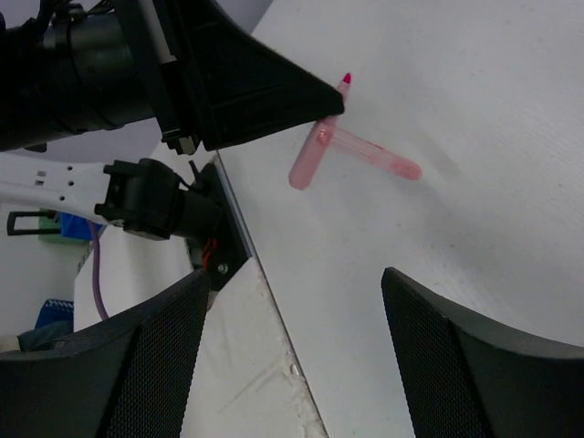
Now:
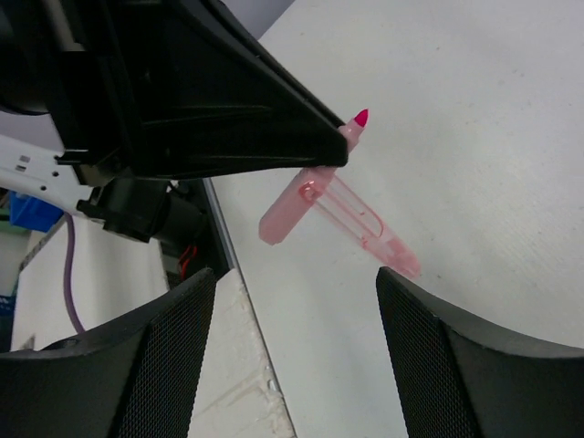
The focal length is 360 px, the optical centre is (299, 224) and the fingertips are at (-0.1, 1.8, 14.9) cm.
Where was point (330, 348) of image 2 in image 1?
[347, 328]
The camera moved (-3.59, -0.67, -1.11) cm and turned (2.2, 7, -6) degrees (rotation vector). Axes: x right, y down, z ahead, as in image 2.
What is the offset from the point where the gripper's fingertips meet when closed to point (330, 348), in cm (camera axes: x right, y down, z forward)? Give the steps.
Same point in image 1: (347, 328)
Lens distortion: small
Without the rotation = (347, 328) rotated by (-2.2, -7, 6) degrees = (291, 345)
Shift in x = 291 − 330 = -39 px
Pixels from centre = 291 − 299 = -8 px
Depth = (focal length × move right − pixels from centre × move ahead) / shift = (360 × (-3.59) − (-8) × (-1.11)) / (-39) = (-1292.4 − 8.88) / (-39) = -1301.28 / (-39) = 33.4 cm
Right of the camera = (x − centre x) × depth / focal length = (330 − 299) × 33.4 / 360 = 2.9 cm
Down from the camera = (y − centre y) × depth / focal length = (348 − 224) × 33.4 / 360 = 11.5 cm
Offset = (right, down, depth) − fingertips = (2.9, 11.5, 33.4) − (-0.1, 1.8, 14.9) = (3.0, 9.7, 18.5) cm
Between the fingers? no
